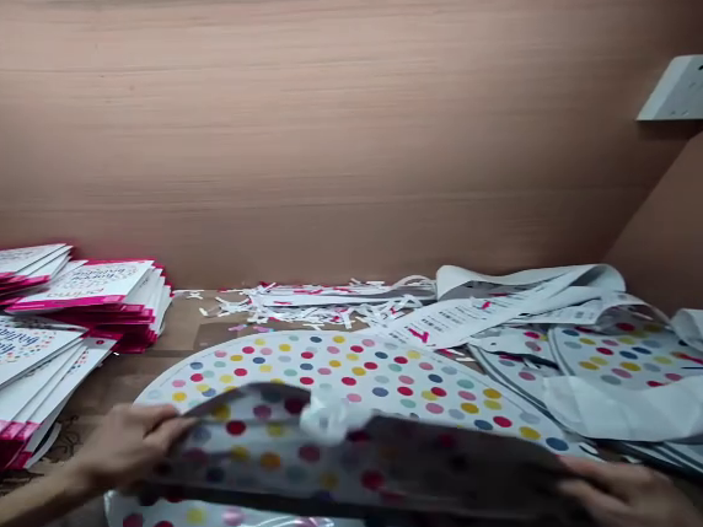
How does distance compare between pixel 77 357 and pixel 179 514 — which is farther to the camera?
pixel 77 357

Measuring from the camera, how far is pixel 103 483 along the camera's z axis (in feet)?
0.647

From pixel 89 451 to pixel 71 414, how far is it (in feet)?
0.574

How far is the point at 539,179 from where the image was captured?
82.2 centimetres

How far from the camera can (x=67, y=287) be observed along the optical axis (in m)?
0.408

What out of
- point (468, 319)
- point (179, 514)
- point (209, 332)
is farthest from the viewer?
point (468, 319)

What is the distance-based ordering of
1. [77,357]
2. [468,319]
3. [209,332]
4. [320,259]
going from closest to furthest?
[77,357] → [209,332] → [468,319] → [320,259]

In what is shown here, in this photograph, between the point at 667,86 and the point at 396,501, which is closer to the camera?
the point at 396,501

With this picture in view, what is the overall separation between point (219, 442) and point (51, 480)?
131 mm

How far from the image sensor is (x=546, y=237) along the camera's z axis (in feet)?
2.985

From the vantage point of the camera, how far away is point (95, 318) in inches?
16.23

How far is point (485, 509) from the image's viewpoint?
316 millimetres

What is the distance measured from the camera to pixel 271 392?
31.5 centimetres

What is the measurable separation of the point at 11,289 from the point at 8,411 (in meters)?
0.204

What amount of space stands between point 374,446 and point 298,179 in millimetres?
508

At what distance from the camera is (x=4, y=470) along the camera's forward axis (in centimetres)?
25.2

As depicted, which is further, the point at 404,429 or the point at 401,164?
the point at 401,164

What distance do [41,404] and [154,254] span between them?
37.6cm

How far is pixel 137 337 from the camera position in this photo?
451 mm

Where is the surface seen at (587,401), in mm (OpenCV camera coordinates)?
(234, 195, 481)

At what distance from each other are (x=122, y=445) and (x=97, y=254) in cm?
48.8

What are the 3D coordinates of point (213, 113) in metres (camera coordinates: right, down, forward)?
(-0.195, -0.284, 0.551)

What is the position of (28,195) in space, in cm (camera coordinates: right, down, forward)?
(-48.9, -14.9, 49.8)
